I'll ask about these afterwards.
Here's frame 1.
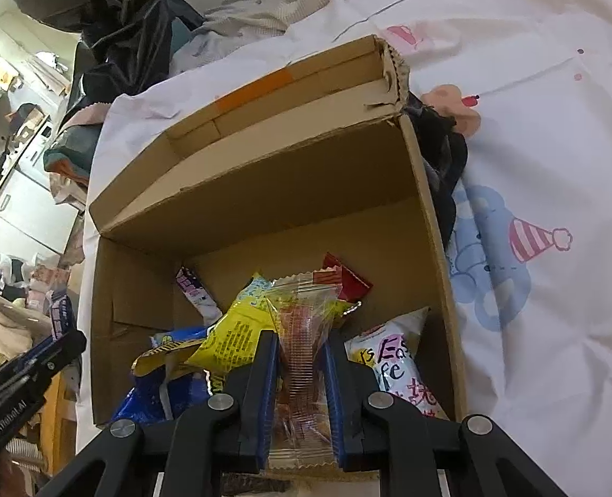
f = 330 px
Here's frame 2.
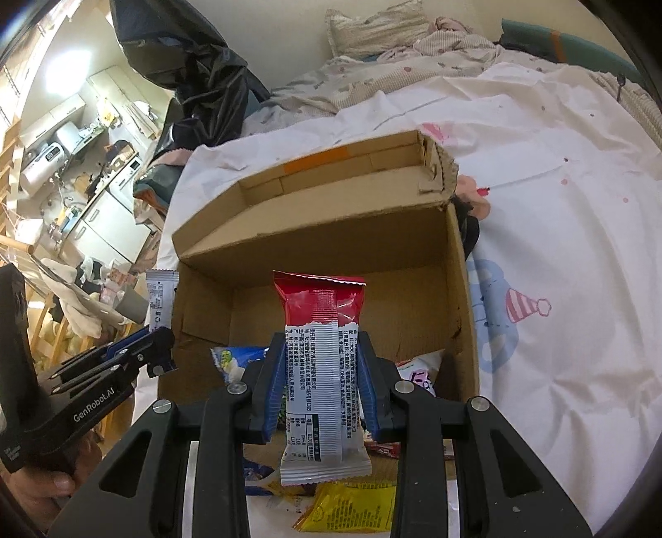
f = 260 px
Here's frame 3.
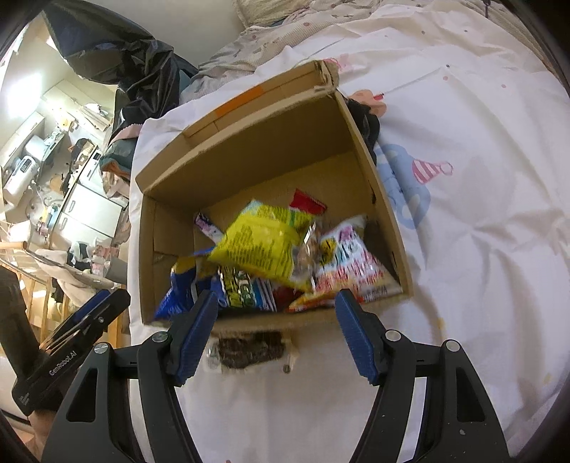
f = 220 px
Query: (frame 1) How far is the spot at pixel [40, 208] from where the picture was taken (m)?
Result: 1.979 meters
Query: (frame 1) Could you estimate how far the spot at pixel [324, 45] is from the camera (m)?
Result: 0.526 meters
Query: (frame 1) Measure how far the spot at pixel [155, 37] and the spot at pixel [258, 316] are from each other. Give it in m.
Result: 0.755 meters
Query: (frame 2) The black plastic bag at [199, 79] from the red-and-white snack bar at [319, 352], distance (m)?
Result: 1.086 meters
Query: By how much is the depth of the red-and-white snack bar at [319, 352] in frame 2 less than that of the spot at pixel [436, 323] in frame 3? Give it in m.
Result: 0.041 meters
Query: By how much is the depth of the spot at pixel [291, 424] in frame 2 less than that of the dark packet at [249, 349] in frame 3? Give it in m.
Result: 0.139 meters
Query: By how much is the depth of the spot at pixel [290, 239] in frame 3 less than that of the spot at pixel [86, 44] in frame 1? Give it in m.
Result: 0.419 meters
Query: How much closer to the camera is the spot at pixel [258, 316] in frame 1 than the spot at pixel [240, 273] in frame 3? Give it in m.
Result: 0.056 meters
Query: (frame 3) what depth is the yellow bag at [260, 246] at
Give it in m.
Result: 0.190 meters
